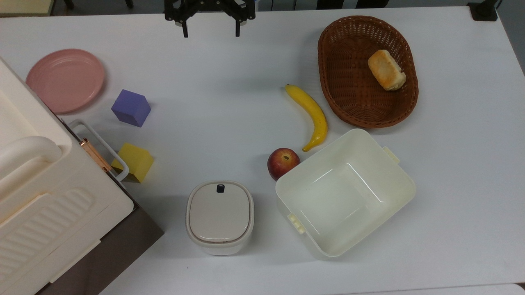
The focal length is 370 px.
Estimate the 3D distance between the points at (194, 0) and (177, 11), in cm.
4.8
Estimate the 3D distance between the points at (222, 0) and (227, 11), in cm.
2.1
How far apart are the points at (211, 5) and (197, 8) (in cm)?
2.3
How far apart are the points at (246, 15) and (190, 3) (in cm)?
9.7
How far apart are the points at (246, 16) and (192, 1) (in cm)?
9.6
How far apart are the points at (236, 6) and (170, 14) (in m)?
0.111
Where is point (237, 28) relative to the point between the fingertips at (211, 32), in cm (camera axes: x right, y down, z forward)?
4.8, -0.1, -1.7
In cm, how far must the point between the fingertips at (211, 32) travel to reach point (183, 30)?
5.2
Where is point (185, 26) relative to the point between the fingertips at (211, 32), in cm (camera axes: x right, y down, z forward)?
-4.0, -0.1, -3.4
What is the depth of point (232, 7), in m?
0.607
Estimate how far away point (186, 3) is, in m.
0.601
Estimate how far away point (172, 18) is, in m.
0.606
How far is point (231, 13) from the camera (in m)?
0.604
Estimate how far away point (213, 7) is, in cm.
59.6
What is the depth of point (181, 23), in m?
0.618
